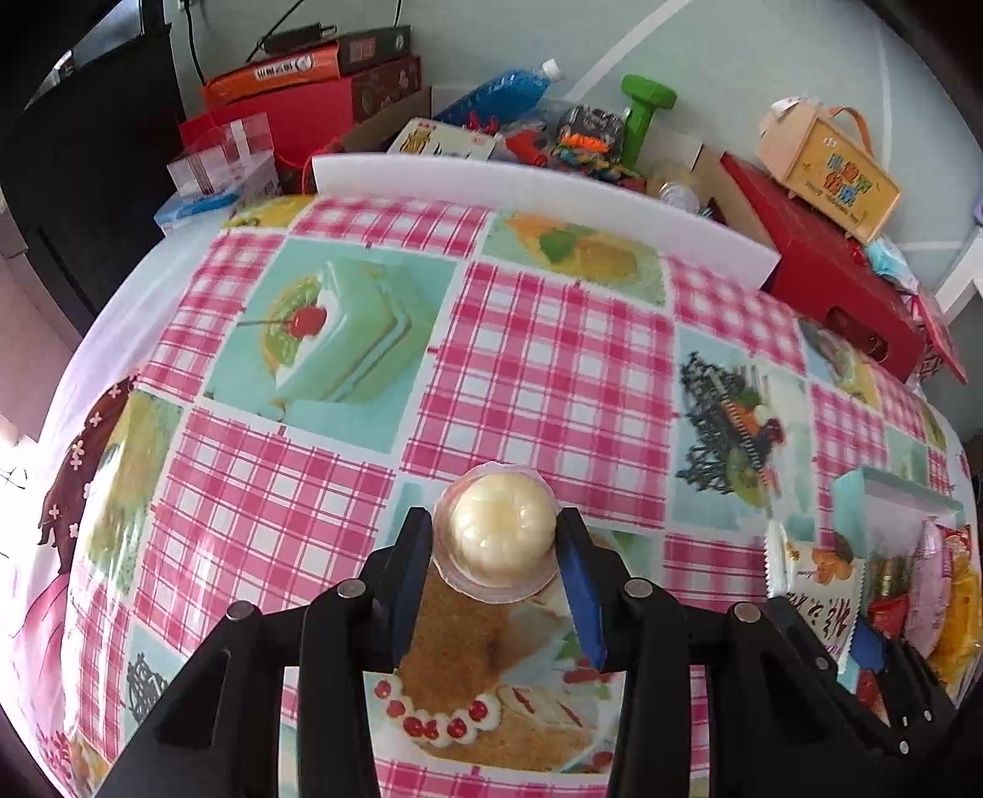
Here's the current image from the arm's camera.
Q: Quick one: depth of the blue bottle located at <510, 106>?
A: The camera is 35.3 cm from the blue bottle located at <510, 106>.
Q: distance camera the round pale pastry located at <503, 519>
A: Roughly 9.8 cm.
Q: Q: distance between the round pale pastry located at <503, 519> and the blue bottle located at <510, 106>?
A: Approximately 49.6 cm.
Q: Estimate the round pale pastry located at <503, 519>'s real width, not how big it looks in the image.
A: roughly 3.0 cm
